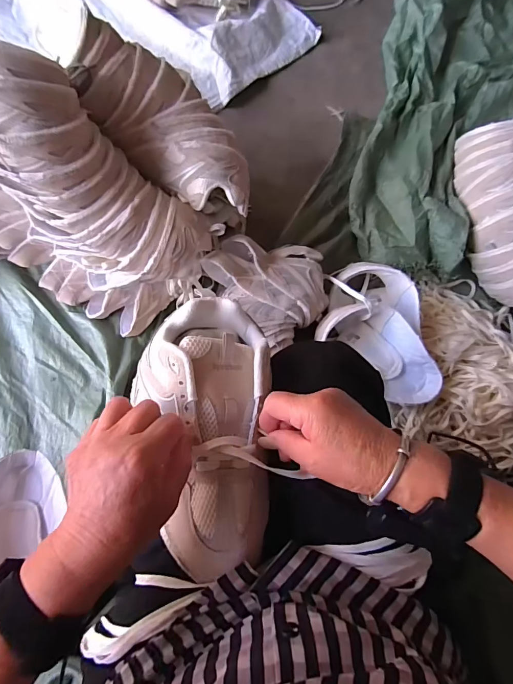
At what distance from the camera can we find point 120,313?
0.80 m

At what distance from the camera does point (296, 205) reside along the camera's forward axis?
88.6 centimetres

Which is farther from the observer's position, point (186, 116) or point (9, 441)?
point (9, 441)

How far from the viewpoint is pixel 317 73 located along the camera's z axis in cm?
99.9

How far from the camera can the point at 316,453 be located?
292 millimetres

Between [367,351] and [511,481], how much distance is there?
37.1cm

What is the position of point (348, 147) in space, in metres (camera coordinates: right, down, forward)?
(0.224, -0.471, 0.929)

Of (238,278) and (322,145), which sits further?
(322,145)

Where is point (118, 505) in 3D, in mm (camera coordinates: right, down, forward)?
(-92, 110, 258)

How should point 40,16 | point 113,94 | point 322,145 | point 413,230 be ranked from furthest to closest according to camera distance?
point 322,145, point 413,230, point 40,16, point 113,94

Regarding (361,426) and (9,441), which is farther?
(9,441)

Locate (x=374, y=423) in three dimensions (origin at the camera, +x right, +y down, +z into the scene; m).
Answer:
(0.092, 0.063, 0.296)

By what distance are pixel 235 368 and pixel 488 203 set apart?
2.369 ft

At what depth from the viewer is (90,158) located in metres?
0.52

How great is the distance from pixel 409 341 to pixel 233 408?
1.539ft

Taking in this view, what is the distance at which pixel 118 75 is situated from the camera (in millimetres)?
550

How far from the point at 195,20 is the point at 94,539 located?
125.7 cm

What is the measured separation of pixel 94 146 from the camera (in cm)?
52.3

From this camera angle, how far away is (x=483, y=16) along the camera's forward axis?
41.25 inches

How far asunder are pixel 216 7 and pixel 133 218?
84.0 cm

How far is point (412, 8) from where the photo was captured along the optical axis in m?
1.01

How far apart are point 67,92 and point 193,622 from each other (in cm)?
59.9

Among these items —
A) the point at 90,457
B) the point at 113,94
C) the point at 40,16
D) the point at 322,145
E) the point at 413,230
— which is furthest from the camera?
the point at 322,145
